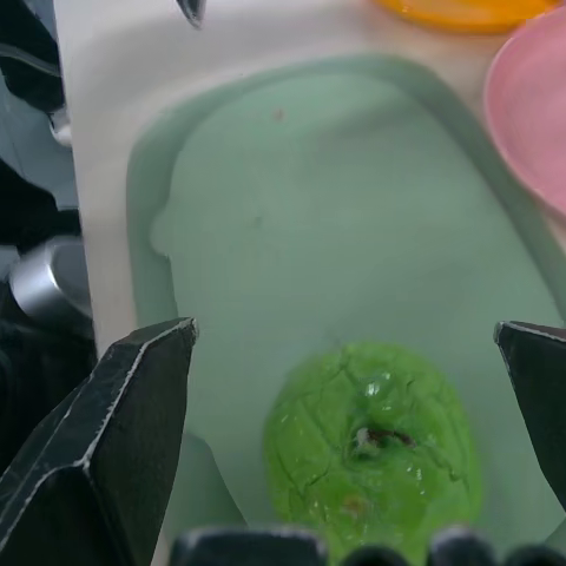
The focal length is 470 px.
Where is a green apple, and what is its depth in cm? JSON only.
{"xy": [369, 453], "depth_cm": 13.4}
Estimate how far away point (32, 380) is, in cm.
32.0
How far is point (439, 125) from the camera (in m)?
0.269
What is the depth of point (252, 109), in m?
0.290
